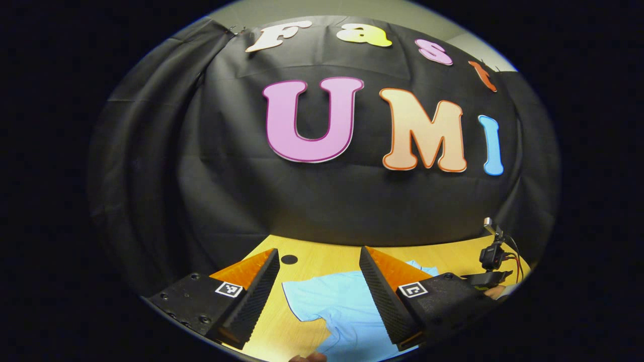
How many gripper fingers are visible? Two gripper fingers are visible.
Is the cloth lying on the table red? No, the cloth lying on the table is light blue.
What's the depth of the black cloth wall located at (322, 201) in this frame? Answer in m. roughly 0.477 meters
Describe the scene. A fisheye view shows two gripper fingers with orange parts and square black-and-white markers above a light wooden table. A light blue piece of clothing lies on the table, and a black device stands at the right. Behind it, a black cloth backdrop carries large colourful letters.
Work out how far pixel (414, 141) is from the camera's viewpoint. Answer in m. roughly 0.394 meters
